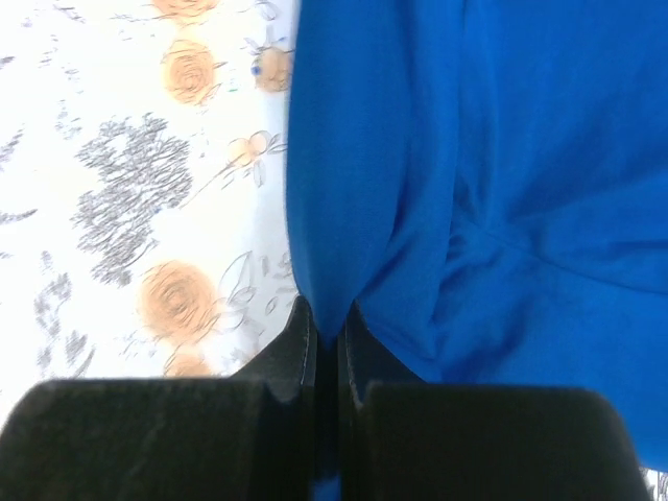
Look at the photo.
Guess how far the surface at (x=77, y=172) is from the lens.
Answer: Around 195 mm.
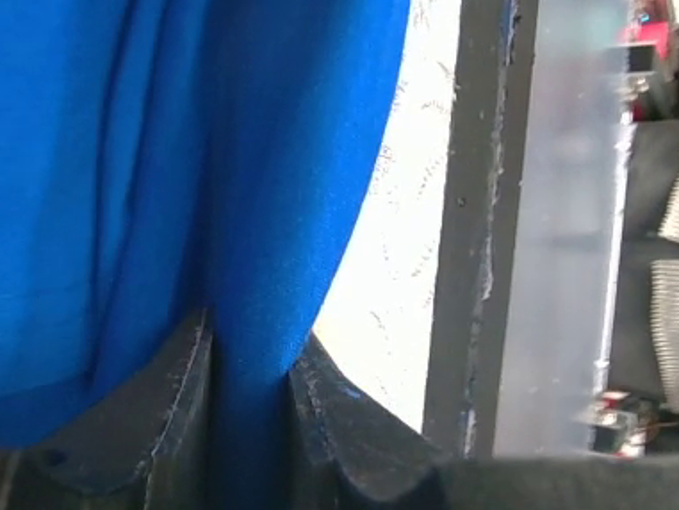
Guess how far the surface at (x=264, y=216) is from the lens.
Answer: Around 130 mm.
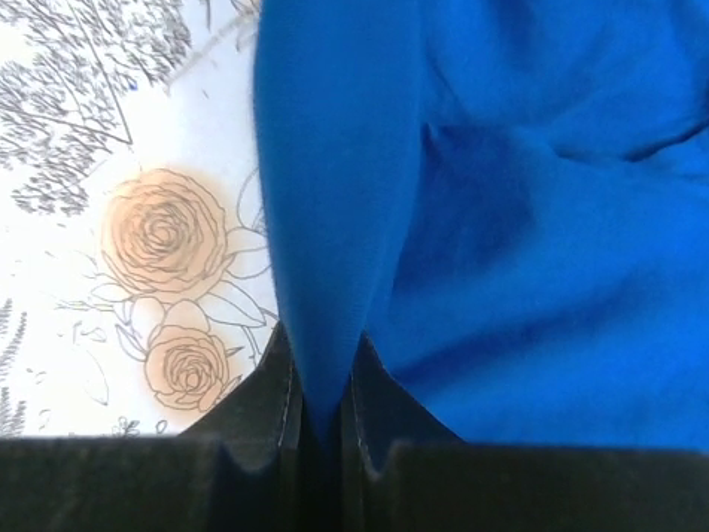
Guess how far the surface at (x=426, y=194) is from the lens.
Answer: Around 158 mm.
